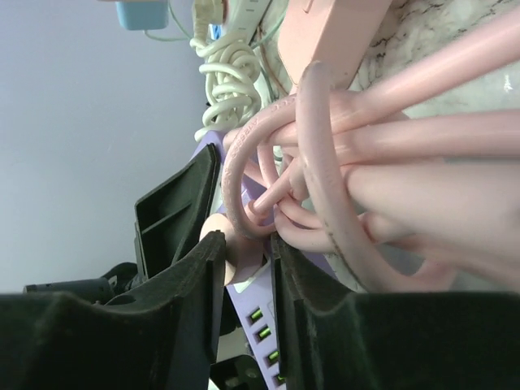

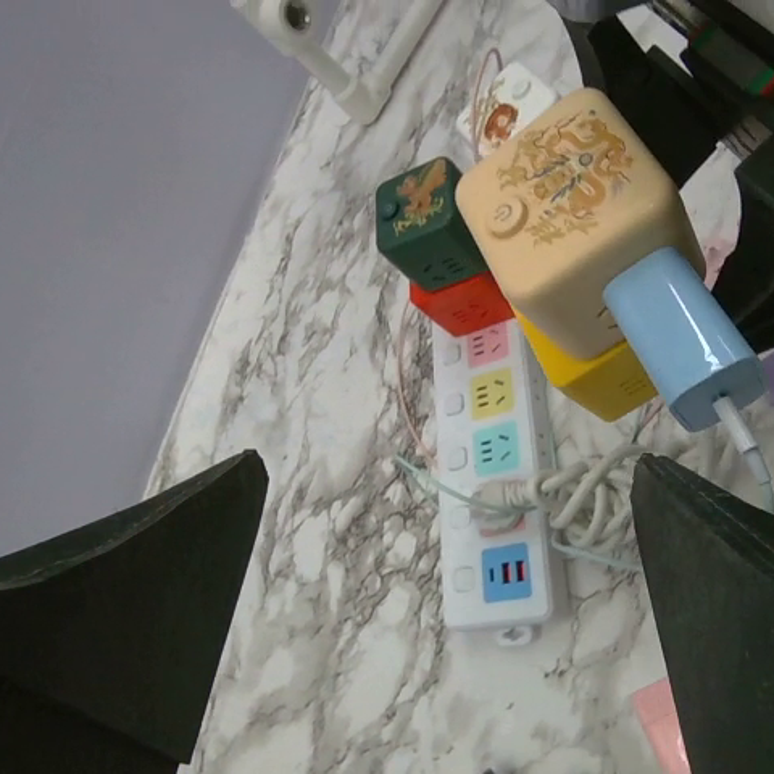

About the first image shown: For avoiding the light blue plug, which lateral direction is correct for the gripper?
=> Right
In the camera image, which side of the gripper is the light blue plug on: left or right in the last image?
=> Right
